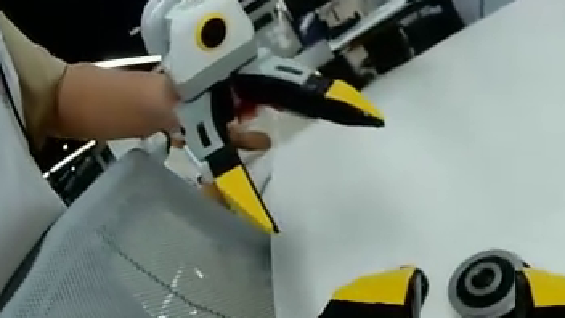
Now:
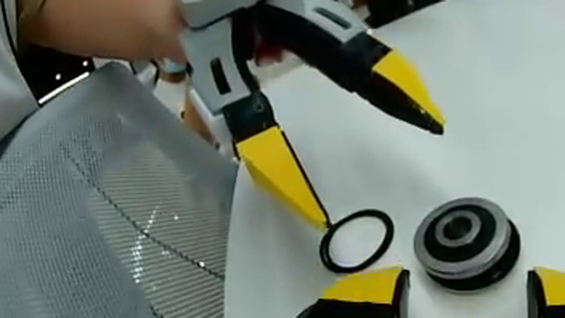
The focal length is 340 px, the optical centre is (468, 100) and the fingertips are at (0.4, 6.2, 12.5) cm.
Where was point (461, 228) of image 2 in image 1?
[486, 278]
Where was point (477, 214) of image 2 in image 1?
[498, 264]
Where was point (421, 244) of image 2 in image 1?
[454, 294]
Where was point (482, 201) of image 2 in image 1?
[502, 252]
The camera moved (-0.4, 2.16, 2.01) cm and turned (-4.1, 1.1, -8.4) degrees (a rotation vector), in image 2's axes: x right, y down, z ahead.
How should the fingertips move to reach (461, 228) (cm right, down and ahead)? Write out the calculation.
Same point in image 1: (486, 278)
Lens distortion: too large to triangulate
Depth: about 13.6 cm
Right of the camera: about -0.3 cm
Down from the camera: about 5.4 cm
Offset = (right, down, depth) - fingertips = (-0.3, 5.4, 13.6) - (0.4, 6.2, 12.5) = (-0.7, -0.8, 1.1) cm
Between the fingers? maybe
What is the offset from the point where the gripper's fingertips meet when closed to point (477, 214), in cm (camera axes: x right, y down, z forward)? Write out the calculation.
Same point in image 1: (498, 264)
Lens distortion: too large to triangulate
Depth: about 14.2 cm
Right of the camera: about 0.4 cm
Down from the camera: about 5.0 cm
Offset = (right, down, depth) - fingertips = (0.4, 5.0, 14.2) - (0.4, 6.2, 12.5) = (0.0, -1.2, 1.7) cm
Between the fingers? no
